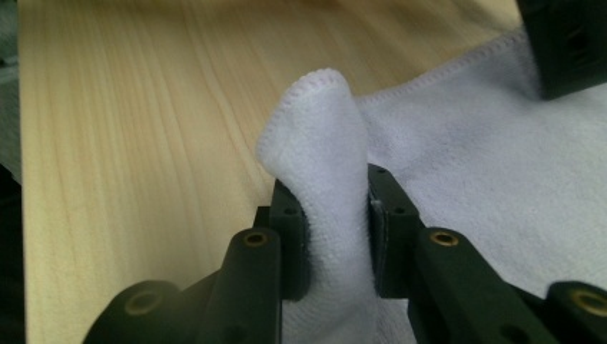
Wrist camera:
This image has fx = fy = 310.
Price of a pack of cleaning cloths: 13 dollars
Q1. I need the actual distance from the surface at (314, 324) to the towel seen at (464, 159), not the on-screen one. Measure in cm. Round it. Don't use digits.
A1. nine centimetres

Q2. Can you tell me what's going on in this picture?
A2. A black gripper is pinching a fold of pale, fuzzy cloth above a light wood-grain surface.

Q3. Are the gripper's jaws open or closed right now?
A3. The gripper is closed on a fold of fabric.

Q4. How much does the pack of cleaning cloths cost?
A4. The pack of cleaning cloths costs 13 dollars.

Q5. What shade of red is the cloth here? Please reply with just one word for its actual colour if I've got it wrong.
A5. White

